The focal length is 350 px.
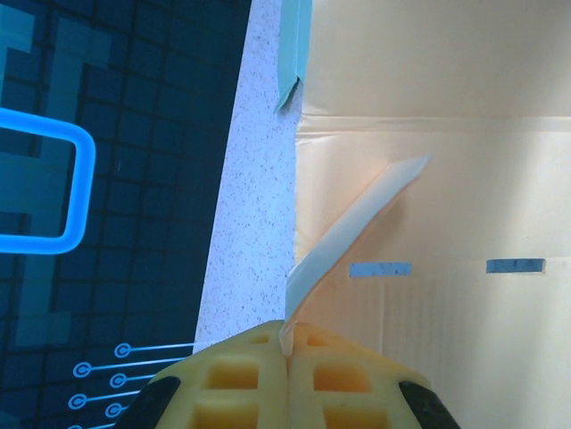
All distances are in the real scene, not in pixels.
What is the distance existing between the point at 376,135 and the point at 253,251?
0.26 m

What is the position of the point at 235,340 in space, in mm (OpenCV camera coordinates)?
(-11, 28, 78)

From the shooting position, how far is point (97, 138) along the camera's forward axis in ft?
1.17

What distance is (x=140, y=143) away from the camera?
1.238 ft

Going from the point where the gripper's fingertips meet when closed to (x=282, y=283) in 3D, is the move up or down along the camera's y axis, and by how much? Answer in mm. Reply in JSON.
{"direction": "down", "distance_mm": 27}

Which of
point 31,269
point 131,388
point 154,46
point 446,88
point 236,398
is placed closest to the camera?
point 236,398

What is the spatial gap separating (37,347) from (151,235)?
15.7 cm

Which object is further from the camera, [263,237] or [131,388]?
[131,388]

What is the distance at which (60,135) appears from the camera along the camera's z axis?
0.34 metres

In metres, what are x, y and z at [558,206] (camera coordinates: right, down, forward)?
(0.083, -0.002, 0.104)

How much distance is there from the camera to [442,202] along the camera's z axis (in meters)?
0.10

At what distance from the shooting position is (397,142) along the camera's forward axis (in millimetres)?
100

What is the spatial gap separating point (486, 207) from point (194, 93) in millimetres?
366

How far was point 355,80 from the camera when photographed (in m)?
0.10

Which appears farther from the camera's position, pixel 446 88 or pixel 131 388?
pixel 131 388

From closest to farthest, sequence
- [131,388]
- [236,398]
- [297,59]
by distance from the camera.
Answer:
1. [236,398]
2. [297,59]
3. [131,388]

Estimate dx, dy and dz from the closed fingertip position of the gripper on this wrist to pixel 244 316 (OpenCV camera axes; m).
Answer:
(-0.043, 0.070, 0.258)

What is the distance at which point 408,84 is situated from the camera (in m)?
0.10

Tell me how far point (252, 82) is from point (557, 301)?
1.182ft

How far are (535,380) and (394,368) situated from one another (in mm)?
71

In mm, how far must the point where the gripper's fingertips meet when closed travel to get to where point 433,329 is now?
47

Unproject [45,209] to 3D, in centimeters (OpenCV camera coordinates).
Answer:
(-23.7, -0.4, 34.0)

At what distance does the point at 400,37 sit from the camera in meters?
0.10

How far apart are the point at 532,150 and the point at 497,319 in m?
0.05

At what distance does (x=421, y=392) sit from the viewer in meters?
0.06

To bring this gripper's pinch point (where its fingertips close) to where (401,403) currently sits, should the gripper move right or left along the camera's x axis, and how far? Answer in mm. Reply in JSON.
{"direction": "right", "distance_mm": 18}

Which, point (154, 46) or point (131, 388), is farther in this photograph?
point (131, 388)
